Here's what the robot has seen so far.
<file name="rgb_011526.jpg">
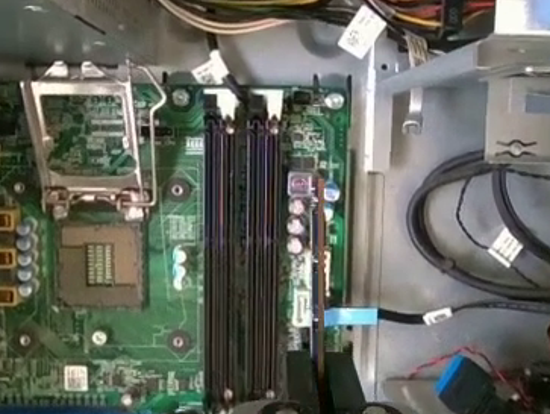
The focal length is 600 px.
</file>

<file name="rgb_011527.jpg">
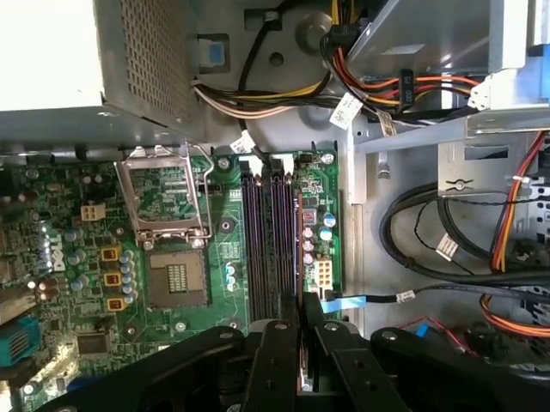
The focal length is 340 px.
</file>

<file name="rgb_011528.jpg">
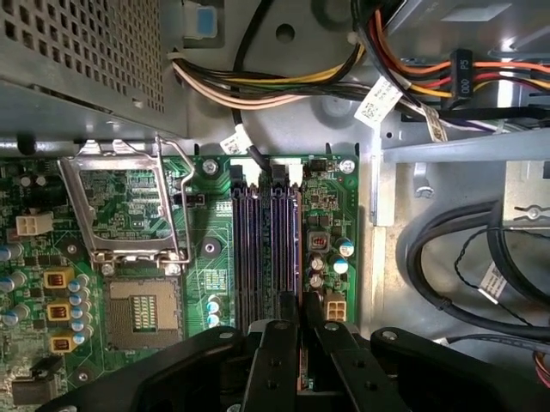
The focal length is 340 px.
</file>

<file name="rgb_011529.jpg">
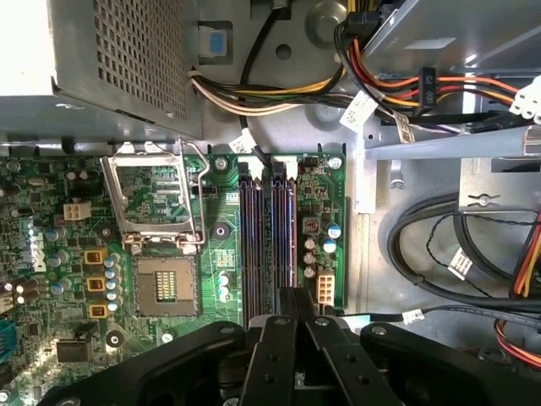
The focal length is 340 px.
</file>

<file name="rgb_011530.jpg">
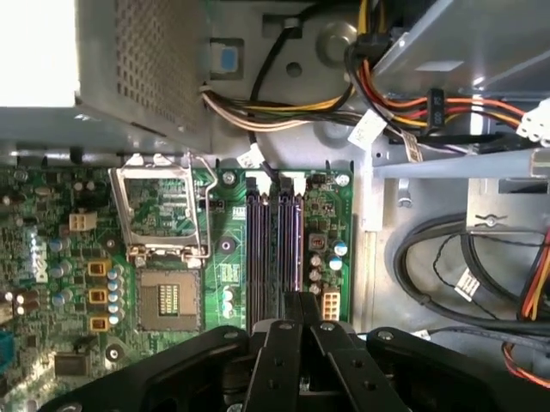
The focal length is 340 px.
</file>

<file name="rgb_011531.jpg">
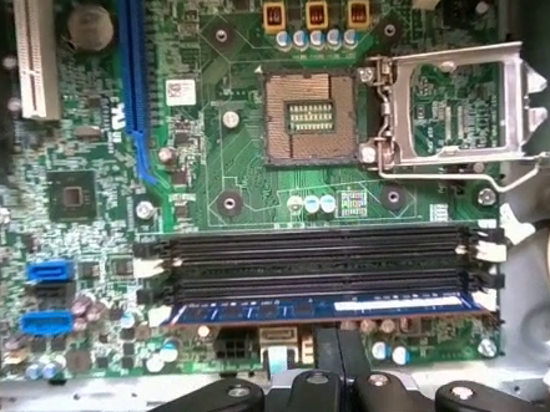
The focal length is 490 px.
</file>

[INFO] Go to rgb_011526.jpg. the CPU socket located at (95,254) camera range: 29 centimeters
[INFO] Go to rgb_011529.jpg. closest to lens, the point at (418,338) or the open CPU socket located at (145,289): the point at (418,338)
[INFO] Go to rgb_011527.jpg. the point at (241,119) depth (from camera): 23 centimeters
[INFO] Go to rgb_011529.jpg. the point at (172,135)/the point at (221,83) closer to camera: the point at (172,135)
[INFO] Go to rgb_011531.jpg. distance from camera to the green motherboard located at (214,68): 22 centimeters
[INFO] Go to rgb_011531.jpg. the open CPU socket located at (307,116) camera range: 22 centimeters
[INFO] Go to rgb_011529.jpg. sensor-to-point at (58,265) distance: 21 centimeters
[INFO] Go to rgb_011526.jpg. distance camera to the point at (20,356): 30 centimeters
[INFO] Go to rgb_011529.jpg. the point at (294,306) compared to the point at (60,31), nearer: the point at (60,31)
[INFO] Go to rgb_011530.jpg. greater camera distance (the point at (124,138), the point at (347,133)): the point at (347,133)
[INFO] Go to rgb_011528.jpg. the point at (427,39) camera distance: 14 centimeters
